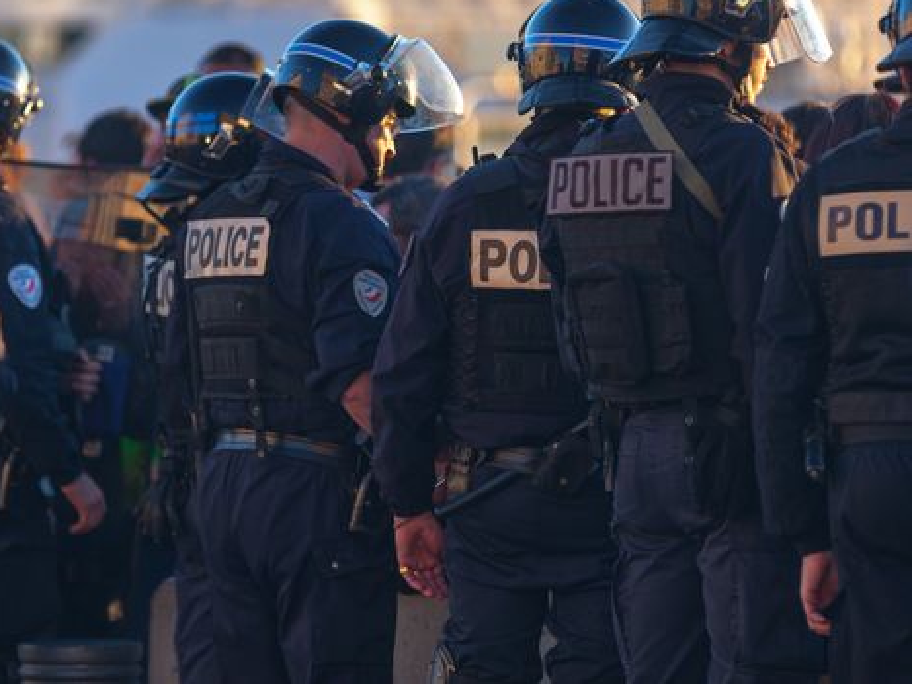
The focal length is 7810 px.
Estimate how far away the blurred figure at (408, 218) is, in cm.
2262.5
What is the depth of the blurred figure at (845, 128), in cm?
1967.2
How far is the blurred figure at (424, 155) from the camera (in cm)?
2454.7
